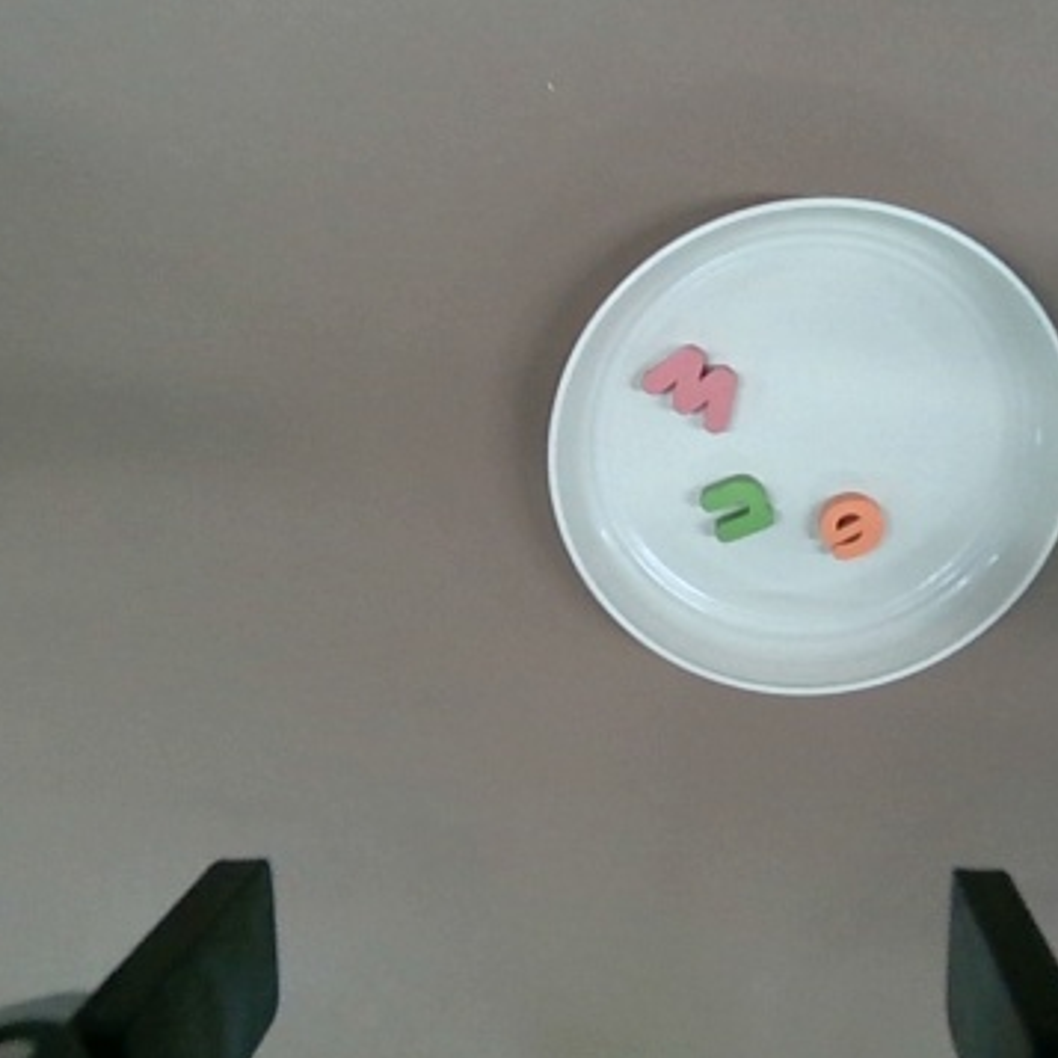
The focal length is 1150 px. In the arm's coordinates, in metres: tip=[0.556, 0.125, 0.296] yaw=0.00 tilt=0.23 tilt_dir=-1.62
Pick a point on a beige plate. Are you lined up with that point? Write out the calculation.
Beige plate: pixel (929, 309)
Where the gripper would land: (668, 377)
Gap right in the picture ≈ 0.097 m
Gap up in the picture ≈ 0.024 m
Picture right, in the arm's axes = (cos(yaw), sin(yaw)) = (cos(0.00), sin(0.00)) = (1.000, 0.000)
Picture up, in the arm's axes = (-sin(yaw), cos(yaw)) = (0.000, 1.000)
Move = gap right × picture right + gap up × picture up = 0.097 × (1.000, 0.000) + 0.024 × (0.000, 1.000) = (0.097, 0.024) m
New position = tip + move = (0.556, 0.125) + (0.097, 0.024) = (0.653, 0.149) m
Length of the move = √(0.097² + 0.024²) = 0.100 m
Lined up (within 0.02 m)? 0.100 ≥ 0.02, so no
